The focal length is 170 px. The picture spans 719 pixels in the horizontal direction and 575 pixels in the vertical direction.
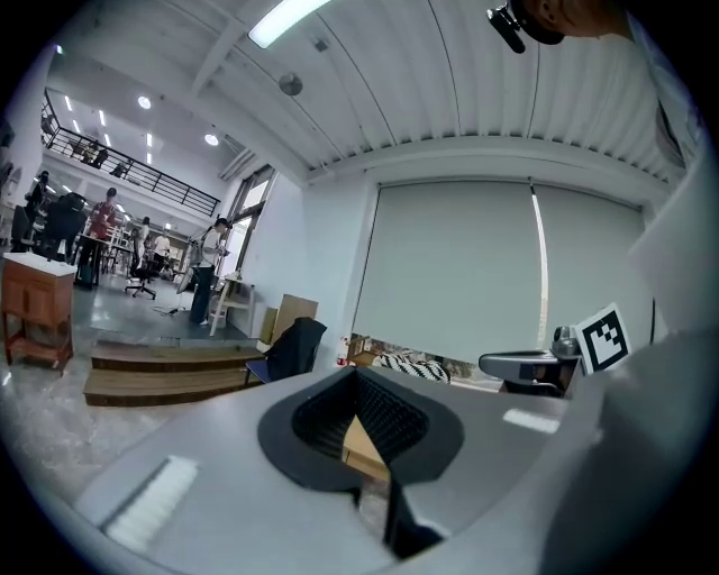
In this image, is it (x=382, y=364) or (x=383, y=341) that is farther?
(x=383, y=341)

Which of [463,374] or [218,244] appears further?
[218,244]

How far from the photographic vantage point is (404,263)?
1.661m

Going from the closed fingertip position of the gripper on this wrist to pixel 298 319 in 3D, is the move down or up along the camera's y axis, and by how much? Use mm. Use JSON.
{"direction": "down", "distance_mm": 285}

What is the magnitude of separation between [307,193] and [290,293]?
5.077 feet

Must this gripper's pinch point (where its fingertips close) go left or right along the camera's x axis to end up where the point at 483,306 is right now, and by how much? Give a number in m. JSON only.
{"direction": "right", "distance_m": 1.090}

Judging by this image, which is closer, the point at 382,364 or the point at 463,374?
the point at 382,364

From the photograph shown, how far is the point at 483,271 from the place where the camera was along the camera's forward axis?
49.95 inches

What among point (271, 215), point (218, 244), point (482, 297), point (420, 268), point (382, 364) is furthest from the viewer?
point (271, 215)

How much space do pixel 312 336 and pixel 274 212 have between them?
2.471m

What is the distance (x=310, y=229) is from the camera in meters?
2.151

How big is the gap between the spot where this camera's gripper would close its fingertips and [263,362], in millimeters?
1508

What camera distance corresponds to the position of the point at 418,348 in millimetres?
1431

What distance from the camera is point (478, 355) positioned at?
116.4cm

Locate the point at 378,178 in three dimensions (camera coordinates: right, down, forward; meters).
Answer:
(0.300, -1.305, 1.896)

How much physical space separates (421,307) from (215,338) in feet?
7.645

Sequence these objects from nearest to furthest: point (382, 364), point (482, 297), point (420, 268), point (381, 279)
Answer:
1. point (382, 364)
2. point (482, 297)
3. point (420, 268)
4. point (381, 279)

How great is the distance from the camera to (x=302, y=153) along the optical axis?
77.59 inches

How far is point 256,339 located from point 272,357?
42.32 inches

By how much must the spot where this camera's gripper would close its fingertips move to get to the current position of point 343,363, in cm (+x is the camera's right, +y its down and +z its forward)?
(-11.4, 74.3, 146.7)

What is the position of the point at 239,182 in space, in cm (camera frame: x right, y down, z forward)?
(-412.5, -364.6, 491.7)

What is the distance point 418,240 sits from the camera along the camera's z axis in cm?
162.9

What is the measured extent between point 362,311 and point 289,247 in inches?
54.64

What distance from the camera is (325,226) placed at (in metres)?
2.027

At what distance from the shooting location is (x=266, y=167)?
4462 millimetres

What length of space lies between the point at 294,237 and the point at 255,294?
1.136 m

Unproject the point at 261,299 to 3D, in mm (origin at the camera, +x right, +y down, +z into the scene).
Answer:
(-1410, 250, 2386)
